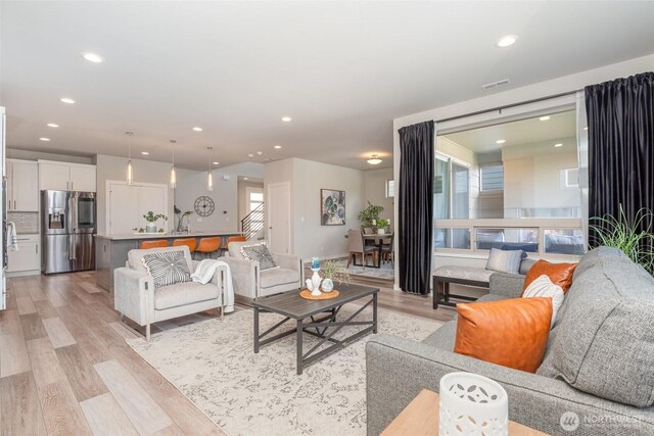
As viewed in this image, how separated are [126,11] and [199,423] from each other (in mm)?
2902

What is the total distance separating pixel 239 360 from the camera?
8.37 feet

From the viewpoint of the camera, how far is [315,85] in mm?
3707

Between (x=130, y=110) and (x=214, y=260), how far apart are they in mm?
2653

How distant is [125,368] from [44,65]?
3093mm

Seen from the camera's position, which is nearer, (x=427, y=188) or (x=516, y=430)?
(x=516, y=430)

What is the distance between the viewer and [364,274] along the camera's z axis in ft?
20.9

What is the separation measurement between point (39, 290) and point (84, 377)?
3956mm

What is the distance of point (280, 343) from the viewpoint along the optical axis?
287 centimetres

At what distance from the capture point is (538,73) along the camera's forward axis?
11.4 ft

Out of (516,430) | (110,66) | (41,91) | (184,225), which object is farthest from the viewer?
(184,225)

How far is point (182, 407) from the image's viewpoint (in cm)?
194

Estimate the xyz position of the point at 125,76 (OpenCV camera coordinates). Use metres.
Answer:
(-2.21, -1.55, 3.41)

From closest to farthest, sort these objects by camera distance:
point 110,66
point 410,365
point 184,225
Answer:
point 410,365
point 110,66
point 184,225

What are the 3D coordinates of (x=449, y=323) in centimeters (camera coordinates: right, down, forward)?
(83, 72, 213)

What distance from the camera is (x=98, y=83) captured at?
358cm

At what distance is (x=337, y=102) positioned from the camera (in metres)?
4.27

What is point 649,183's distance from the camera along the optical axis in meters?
3.05

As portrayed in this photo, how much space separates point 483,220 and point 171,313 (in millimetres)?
4096

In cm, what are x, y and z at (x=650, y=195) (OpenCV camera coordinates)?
(315, -22, 304)

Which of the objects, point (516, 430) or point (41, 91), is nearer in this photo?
point (516, 430)

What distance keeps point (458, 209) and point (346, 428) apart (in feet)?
12.1

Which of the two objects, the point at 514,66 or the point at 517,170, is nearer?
the point at 514,66
